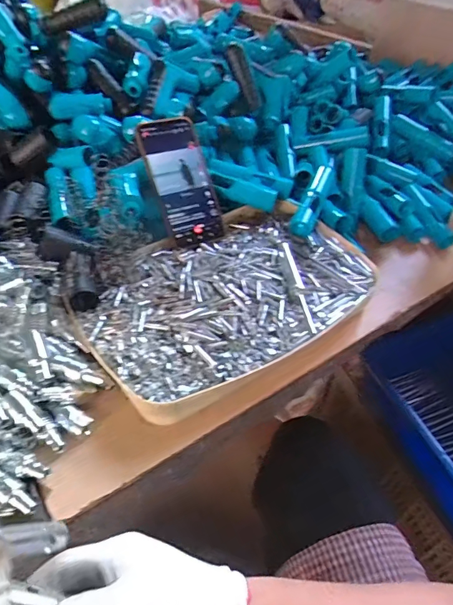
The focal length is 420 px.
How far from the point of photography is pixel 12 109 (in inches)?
24.29

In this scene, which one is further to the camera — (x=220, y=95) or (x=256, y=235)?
(x=220, y=95)

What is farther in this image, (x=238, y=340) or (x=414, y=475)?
(x=414, y=475)

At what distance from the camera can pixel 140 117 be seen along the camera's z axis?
0.60 metres

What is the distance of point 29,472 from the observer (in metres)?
0.37

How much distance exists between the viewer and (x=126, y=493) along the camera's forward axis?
382 millimetres

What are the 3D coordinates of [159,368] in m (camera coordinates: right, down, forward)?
(-0.064, 0.063, 0.401)

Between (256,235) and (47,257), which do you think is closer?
(47,257)

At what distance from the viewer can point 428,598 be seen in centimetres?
30.1

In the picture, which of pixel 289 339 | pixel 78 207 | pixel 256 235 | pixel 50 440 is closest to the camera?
pixel 50 440

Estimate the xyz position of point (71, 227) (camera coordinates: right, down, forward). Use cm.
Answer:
(-18.2, -8.7, 49.2)

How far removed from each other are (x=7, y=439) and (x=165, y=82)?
21.92 inches

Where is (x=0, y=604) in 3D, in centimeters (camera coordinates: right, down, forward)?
(-11.6, 15.5, 21.5)

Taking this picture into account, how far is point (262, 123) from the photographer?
699 mm

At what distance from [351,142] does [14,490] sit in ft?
2.08

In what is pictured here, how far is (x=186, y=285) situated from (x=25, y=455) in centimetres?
22.5

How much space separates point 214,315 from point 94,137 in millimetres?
335

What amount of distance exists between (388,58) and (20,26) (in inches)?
33.51

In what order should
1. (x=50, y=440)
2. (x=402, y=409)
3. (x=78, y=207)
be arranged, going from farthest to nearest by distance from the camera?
(x=402, y=409)
(x=78, y=207)
(x=50, y=440)

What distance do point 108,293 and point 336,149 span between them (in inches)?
17.36

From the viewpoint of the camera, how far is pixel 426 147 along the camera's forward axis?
2.433 ft

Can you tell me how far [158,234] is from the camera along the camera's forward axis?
55.9 cm

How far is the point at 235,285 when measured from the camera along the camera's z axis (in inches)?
18.58
